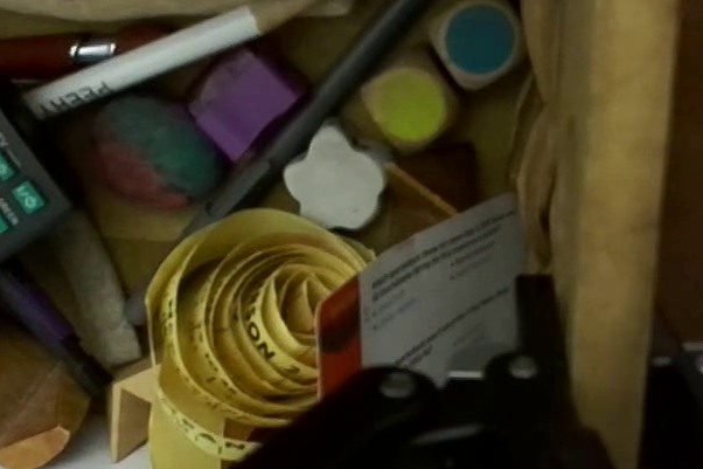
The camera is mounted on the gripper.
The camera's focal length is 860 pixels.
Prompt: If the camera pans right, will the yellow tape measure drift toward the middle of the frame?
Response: no

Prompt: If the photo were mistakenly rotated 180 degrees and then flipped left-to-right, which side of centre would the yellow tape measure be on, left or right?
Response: left

